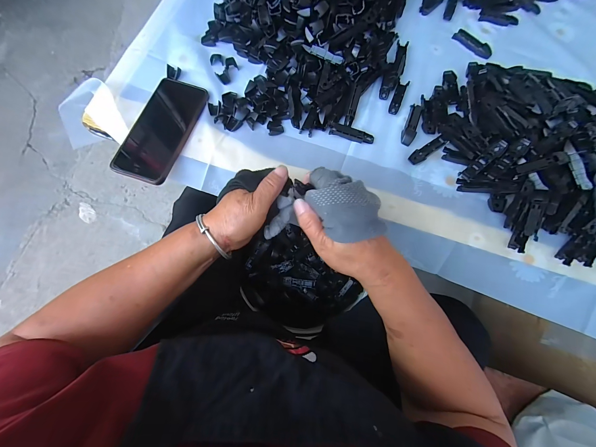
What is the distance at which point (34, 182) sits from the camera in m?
0.845

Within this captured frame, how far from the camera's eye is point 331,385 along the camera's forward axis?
0.213 m

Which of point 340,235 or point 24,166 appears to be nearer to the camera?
point 340,235

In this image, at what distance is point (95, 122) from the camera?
391mm

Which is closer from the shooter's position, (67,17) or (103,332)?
(103,332)

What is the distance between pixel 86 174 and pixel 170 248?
2.746 ft

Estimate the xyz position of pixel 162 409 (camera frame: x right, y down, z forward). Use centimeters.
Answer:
(-8.8, 12.1, 16.9)

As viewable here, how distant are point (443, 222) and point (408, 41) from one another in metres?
0.311

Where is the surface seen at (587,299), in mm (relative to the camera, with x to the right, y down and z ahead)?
(364, 96, 326)

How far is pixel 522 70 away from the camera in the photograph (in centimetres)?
40.6

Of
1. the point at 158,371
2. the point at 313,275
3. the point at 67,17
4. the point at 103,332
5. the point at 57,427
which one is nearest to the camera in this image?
the point at 57,427

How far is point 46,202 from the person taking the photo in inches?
32.48

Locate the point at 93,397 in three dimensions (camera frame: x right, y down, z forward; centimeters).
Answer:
(-13.3, 11.3, 17.0)

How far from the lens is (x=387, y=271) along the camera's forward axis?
0.862ft

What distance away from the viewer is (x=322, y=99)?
368 mm

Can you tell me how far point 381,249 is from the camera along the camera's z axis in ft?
0.876

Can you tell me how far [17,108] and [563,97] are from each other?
1421mm

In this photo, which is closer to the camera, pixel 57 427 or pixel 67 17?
pixel 57 427

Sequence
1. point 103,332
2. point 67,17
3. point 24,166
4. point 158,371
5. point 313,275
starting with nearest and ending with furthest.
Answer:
1. point 158,371
2. point 103,332
3. point 313,275
4. point 24,166
5. point 67,17

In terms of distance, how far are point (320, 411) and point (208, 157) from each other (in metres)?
0.328

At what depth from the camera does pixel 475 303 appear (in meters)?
0.773

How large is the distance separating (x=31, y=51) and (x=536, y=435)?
66.57 inches

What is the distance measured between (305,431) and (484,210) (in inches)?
13.47
